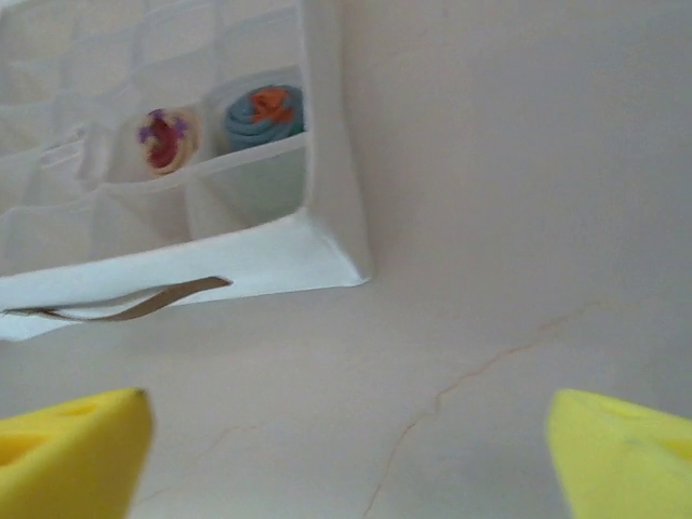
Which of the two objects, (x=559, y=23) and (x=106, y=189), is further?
(x=559, y=23)

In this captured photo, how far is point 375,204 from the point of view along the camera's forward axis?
31.7 cm

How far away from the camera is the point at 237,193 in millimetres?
266

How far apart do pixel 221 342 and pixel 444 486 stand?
0.570 ft

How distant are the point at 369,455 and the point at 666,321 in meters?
0.180

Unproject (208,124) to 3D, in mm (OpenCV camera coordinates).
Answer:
(-90, -89, 279)

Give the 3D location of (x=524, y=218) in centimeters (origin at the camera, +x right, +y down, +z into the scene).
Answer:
(11.9, -2.7, 27.8)

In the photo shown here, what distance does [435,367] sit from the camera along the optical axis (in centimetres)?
25.4

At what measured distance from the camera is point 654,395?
0.710 feet

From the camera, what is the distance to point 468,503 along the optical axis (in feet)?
0.719

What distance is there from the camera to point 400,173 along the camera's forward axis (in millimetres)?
322

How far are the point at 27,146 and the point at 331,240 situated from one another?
0.995 ft

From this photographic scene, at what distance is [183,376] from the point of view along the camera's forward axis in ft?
0.986

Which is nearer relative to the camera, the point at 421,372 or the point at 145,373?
the point at 421,372

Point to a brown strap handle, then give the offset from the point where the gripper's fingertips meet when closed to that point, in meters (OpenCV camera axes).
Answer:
(162, 300), offset (-0.115, -0.008, 0.172)

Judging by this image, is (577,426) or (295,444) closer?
(577,426)

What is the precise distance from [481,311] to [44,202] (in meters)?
0.317

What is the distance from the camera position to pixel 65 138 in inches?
13.26
